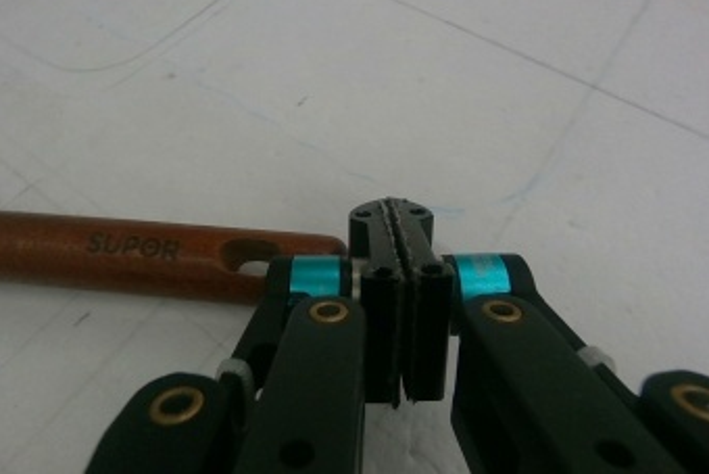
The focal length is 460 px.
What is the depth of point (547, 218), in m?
0.123
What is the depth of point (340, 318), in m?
0.064
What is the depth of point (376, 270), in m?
0.075
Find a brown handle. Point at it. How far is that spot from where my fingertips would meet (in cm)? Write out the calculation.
Where the fingertips would meet: pixel (375, 249), depth ≈ 11.2 cm
Brown handle: pixel (99, 253), depth ≈ 10.8 cm
Forward = object depth − fingertip depth = 10.8 − 11.2 = -0.4 cm
Right of the fingertips ≈ -6.6 cm
Down from the fingertips ≈ 0.1 cm
Distance = √(forward² + right² + down²) = √((-0.4)² + (-6.6)² + 0.1²) = 6.6 cm
